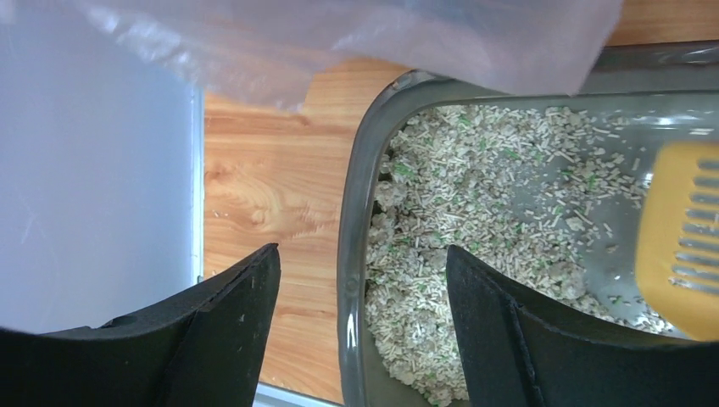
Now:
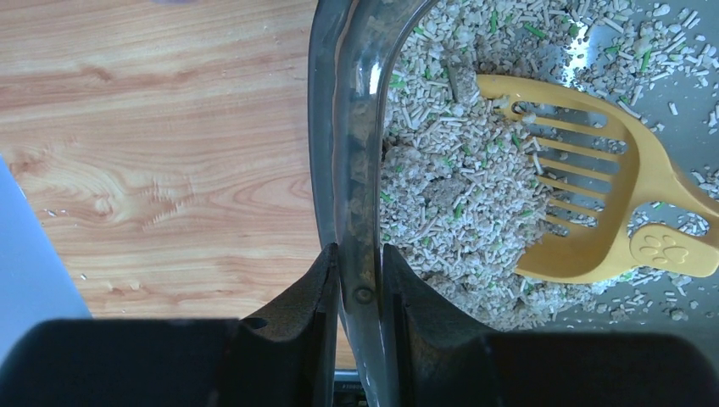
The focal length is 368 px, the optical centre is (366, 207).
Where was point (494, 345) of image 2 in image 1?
on the gripper
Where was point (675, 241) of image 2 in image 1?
out of view
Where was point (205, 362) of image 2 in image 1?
on the gripper
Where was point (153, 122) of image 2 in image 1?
[325, 159]
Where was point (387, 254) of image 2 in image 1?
moved
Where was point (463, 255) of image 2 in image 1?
hidden
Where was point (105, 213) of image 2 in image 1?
[257, 222]
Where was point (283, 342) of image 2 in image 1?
on the gripper
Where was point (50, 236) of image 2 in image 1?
[205, 233]
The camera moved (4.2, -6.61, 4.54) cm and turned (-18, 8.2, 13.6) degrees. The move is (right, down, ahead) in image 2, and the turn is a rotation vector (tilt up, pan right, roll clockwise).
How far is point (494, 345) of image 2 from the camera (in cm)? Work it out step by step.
Same point in image 1: it moves with the camera, so can't triangulate
Estimated depth ≈ 3.3 cm
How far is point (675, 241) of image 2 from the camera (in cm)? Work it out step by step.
Same point in image 1: out of view, so can't triangulate
Estimated depth ≈ 16.5 cm
